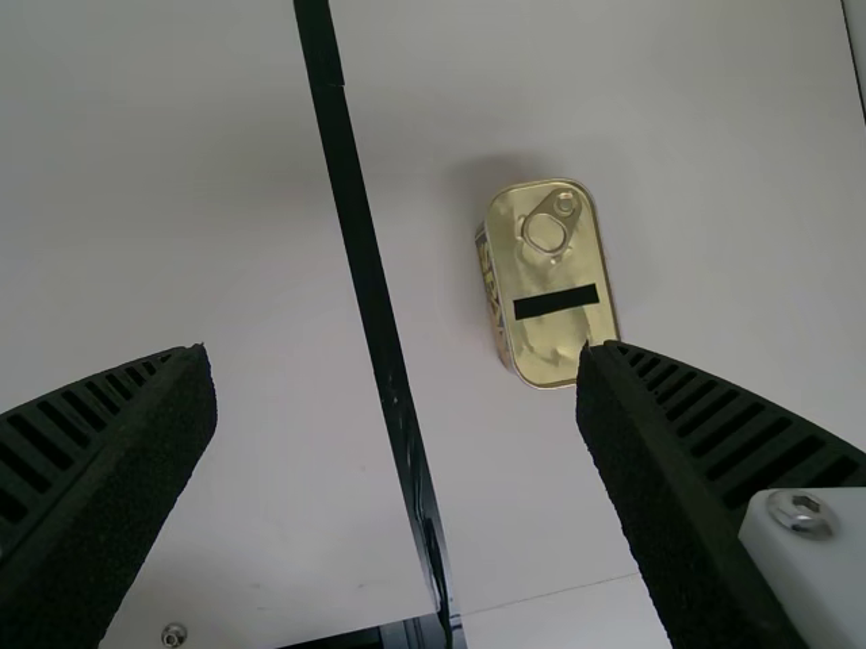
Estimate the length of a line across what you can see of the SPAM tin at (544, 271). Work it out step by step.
Physical size ≈ 10.1 cm
Endpoints: (527, 183), (567, 386)
Size in pixels = √((567 − 527)² + (386 − 183)²) = 207 px
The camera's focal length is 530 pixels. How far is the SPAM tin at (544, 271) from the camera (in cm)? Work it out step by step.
Distance = focal length × physical size / size in pixels = 530 × 10.1 / 207 = 25.9 cm
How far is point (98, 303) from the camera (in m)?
0.29
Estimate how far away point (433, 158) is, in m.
0.30
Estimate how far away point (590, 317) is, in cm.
26.2
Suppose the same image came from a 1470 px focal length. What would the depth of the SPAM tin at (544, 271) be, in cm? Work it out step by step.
Distance = focal length × physical size / size in pixels = 1470 × 10.1 / 207 = 71.7 cm
